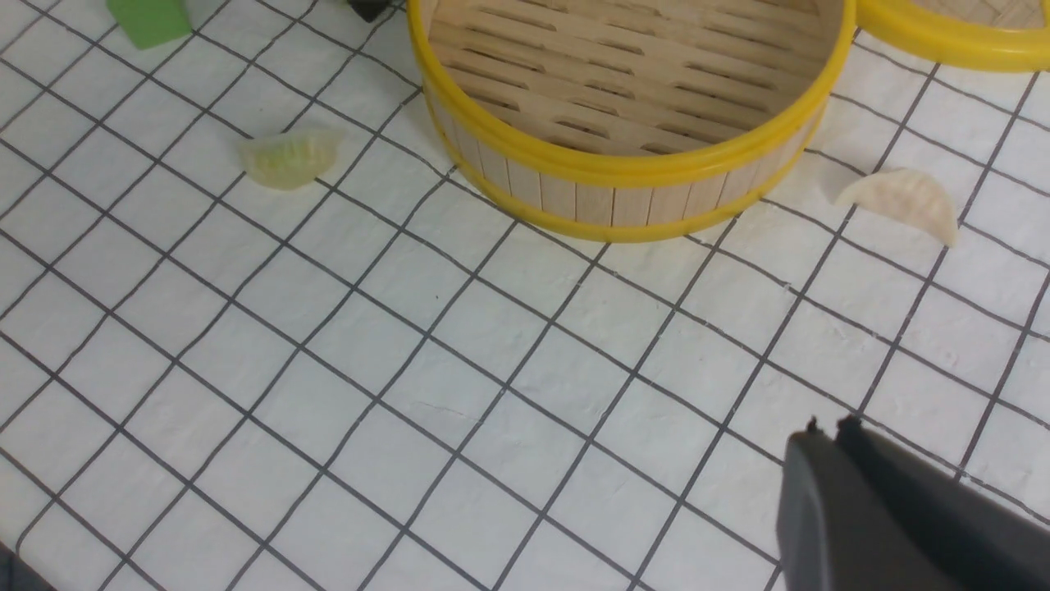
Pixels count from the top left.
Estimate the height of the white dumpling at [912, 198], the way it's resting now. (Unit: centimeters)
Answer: It's 2.4 centimeters tall.
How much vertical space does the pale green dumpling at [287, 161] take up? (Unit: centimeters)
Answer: It stands 2.0 centimeters high.
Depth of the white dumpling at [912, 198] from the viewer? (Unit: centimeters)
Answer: That's 36.8 centimeters.
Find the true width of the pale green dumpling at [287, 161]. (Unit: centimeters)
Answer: It's about 2.9 centimeters across.
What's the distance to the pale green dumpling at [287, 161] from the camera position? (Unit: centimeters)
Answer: The depth is 40.0 centimeters.
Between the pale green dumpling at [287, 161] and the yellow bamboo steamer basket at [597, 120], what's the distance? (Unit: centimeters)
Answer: 16.7 centimeters or so.
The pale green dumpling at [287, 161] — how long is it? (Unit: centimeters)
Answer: It comes to about 5.0 centimeters.
